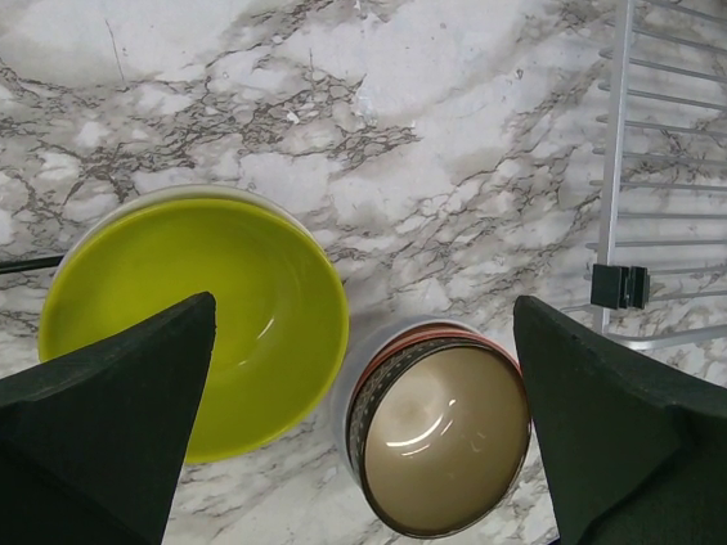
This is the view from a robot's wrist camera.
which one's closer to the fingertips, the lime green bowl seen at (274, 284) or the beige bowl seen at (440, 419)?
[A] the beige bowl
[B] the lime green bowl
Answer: [B] the lime green bowl
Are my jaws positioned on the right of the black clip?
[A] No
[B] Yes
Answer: [A] No
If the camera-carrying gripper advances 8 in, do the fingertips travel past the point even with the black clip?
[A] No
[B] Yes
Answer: [B] Yes
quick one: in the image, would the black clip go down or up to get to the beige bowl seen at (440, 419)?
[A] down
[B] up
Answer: [A] down
